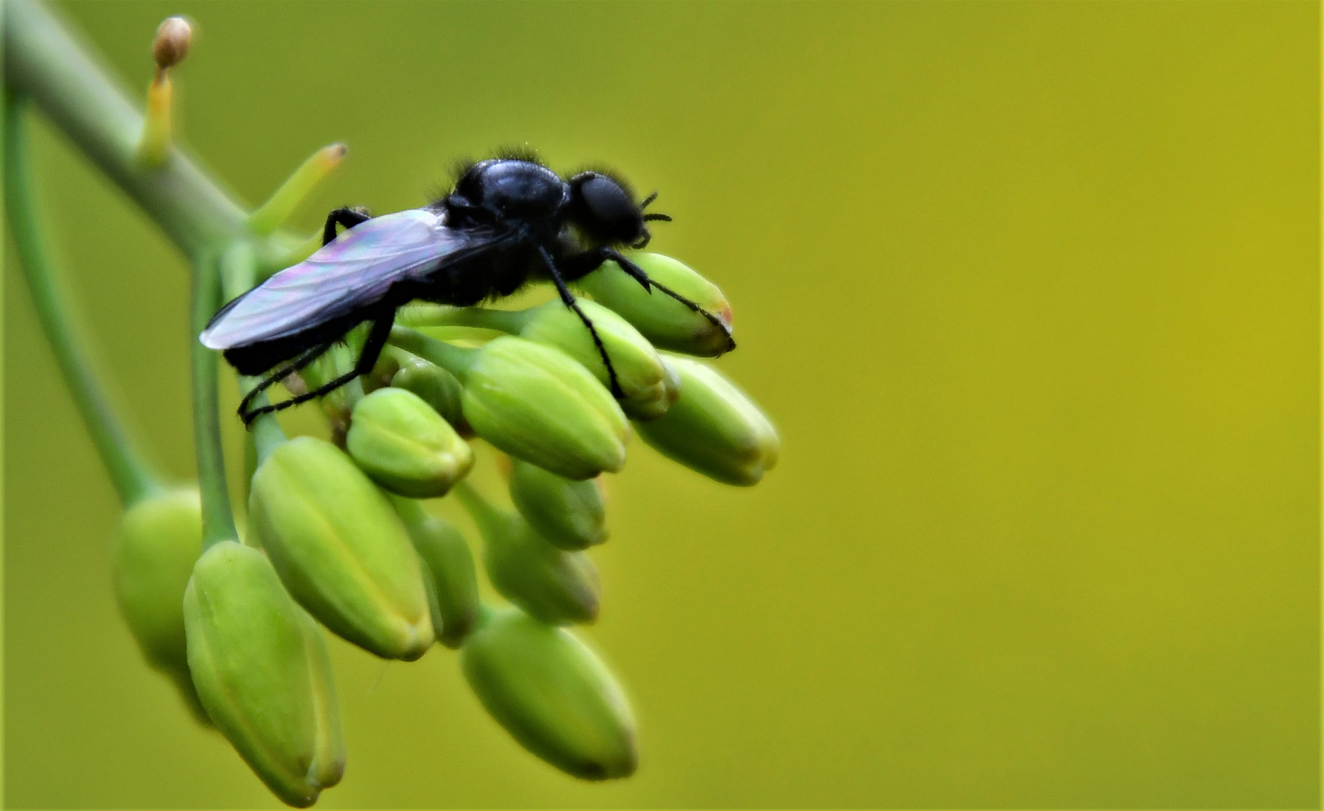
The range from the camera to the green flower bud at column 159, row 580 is 4 centimetres.
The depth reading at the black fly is 4 centimetres.
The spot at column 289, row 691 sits 4 centimetres from the camera.
